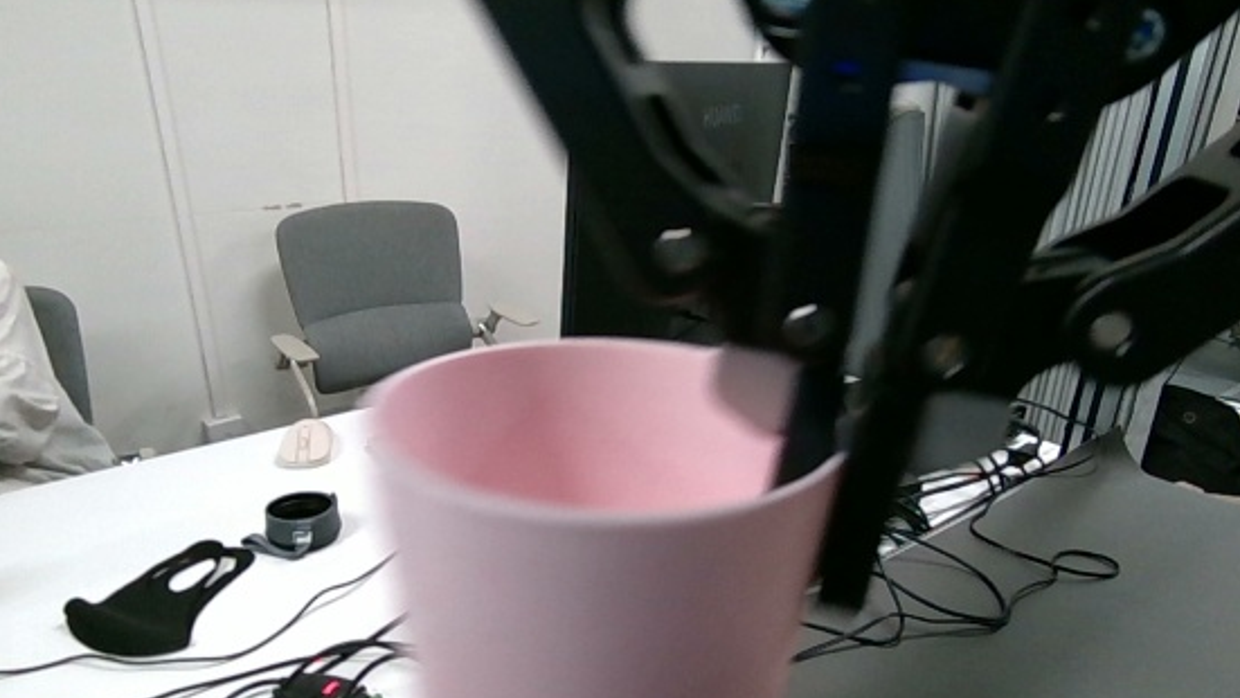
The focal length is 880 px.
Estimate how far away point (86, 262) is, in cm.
190.5
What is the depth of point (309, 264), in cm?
202.8
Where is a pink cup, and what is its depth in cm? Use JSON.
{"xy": [606, 566], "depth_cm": 12.2}
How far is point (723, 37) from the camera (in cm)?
216.4
